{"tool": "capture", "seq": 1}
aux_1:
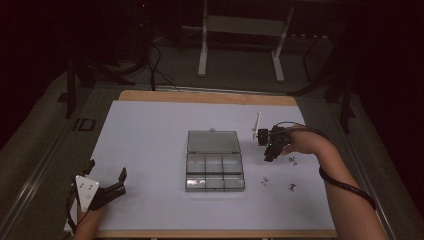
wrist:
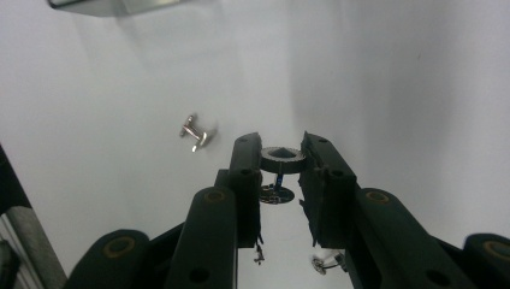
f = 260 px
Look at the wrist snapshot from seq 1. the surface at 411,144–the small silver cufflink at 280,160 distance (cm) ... 12.6
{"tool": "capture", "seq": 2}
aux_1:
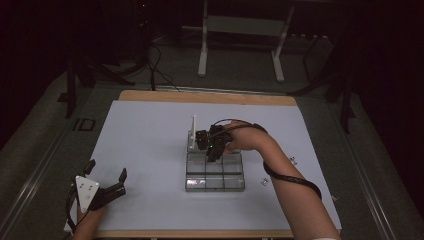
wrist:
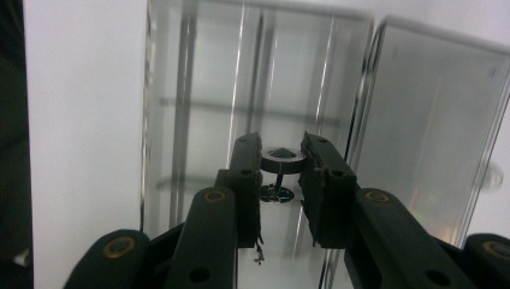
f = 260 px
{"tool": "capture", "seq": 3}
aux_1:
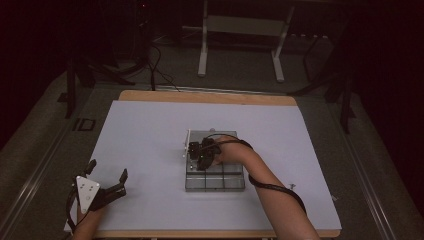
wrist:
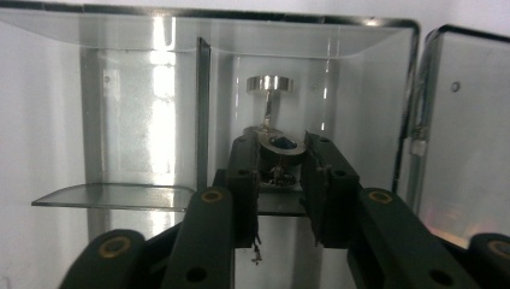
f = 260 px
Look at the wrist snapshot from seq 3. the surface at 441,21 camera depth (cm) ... 10.9
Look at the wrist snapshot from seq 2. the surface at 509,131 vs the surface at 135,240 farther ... surface at 509,131
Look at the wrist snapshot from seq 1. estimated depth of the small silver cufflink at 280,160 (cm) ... 9.5
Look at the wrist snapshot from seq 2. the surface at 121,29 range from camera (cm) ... 18.3
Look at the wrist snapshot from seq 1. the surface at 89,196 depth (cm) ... 20.0
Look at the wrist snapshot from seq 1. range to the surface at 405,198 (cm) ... 18.8
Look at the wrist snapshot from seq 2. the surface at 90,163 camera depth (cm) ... 20.4
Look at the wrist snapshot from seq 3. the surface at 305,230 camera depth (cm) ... 12.2
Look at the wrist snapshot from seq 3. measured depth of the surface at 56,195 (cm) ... 10.9
